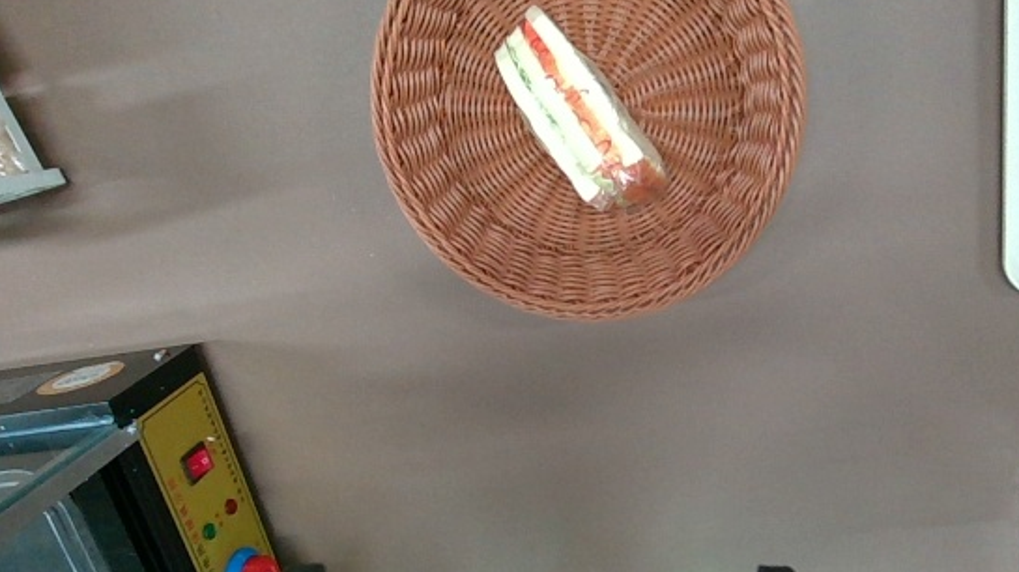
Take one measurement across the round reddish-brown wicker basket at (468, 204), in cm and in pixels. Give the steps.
Real span ~ 29.3 cm
Edge pixels: (371, 102), (806, 102)
Apparent span = 806 - 371 = 435 px
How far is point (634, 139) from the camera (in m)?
0.436
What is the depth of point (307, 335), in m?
0.617
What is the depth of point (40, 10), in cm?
53.1
